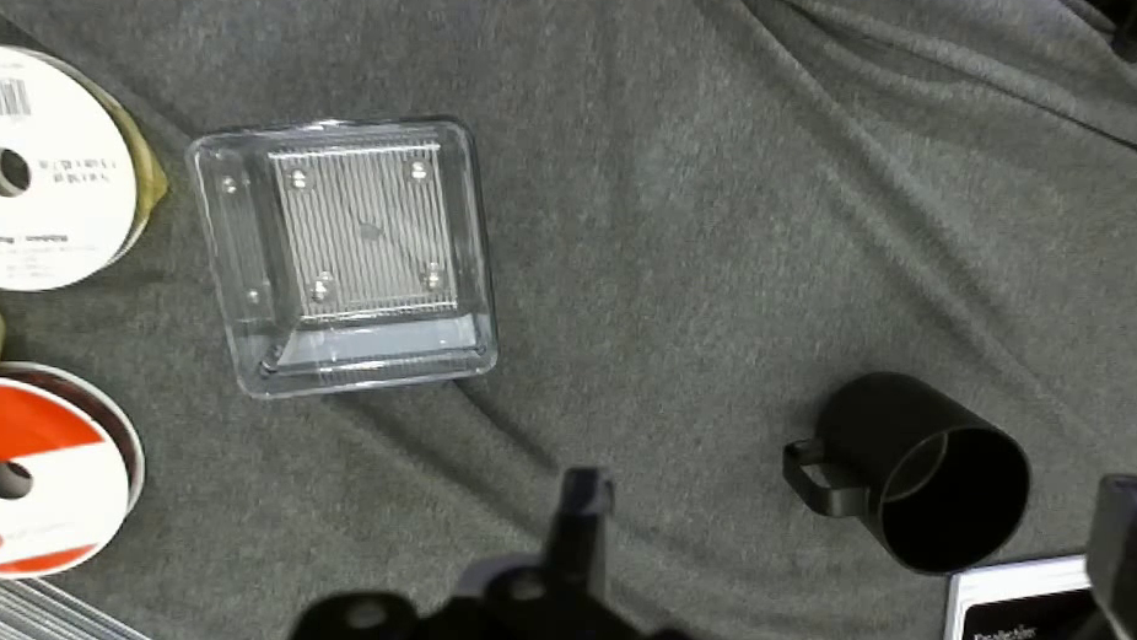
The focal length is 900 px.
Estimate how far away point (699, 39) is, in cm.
44.6
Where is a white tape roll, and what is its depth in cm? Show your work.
Location: (25, 175)
Opposite edges: (27, 52), (27, 290)
Size in pixels = 290 − 52 = 238 px
Actual size ≈ 10.0 cm
Depth = focal length × actual size ÷ size in pixels = 900 × 10.0 ÷ 238 = 37.8 cm
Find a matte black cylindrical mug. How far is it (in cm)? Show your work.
Location: (915, 498)
Opposite edges: (819, 416), (1011, 532)
Size in pixels = √((1011 − 819)² + (532 − 416)²) = 224 px
Actual size ≈ 12.3 cm
Depth = focal length × actual size ÷ size in pixels = 900 × 12.3 ÷ 224 = 49.4 cm
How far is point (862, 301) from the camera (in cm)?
51.5
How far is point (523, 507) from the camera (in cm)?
51.1
